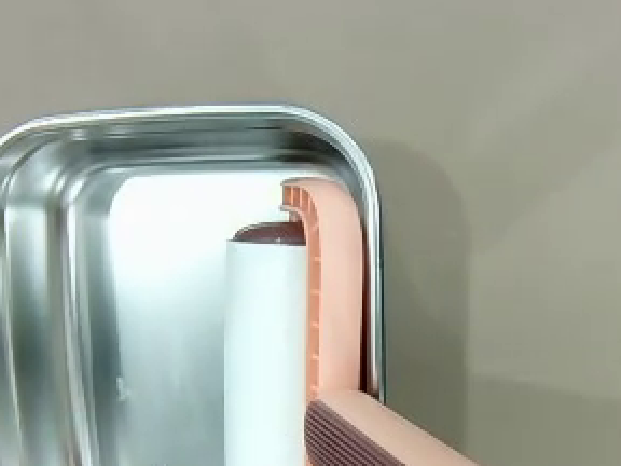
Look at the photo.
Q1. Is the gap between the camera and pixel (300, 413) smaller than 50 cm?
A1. Yes

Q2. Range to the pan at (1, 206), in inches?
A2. 9.3 in

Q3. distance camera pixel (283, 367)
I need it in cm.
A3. 22.1 cm

